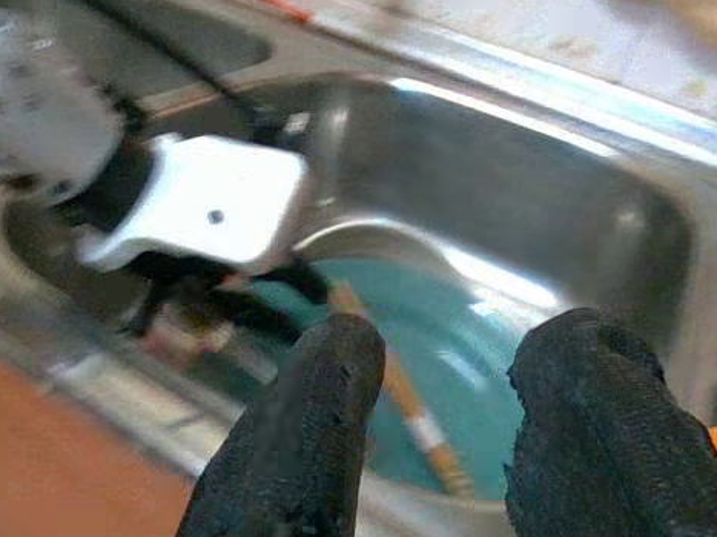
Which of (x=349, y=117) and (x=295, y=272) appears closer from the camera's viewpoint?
(x=295, y=272)

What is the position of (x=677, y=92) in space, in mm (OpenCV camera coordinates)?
(268, -148, 499)

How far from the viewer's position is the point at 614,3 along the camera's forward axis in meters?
0.50

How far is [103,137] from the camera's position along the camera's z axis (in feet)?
0.81

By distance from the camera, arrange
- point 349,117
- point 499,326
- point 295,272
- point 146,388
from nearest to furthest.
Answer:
point 146,388
point 295,272
point 499,326
point 349,117

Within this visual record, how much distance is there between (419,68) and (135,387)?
0.44 m

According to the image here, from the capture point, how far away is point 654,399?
7.0 cm

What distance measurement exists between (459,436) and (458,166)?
0.25m

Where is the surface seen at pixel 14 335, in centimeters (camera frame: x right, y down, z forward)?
(-12.8, 2.5, 23.8)

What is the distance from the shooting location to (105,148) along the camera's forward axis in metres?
0.25

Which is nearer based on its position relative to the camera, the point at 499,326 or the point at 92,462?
the point at 92,462

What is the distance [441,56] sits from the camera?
0.57m

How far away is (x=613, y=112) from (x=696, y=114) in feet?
0.22

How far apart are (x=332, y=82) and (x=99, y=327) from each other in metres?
0.34

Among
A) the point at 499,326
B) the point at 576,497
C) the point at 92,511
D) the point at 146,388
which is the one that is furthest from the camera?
the point at 499,326

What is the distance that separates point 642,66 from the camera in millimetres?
507

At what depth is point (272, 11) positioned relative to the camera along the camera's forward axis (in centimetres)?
64.0

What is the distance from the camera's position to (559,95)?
1.713ft

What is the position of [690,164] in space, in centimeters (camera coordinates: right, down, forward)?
(25.9, -8.1, 46.5)

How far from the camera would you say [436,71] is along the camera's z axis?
0.56m

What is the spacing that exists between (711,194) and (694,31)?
14.0 centimetres

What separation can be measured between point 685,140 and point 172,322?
1.363 ft

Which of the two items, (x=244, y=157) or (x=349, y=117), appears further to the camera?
(x=349, y=117)
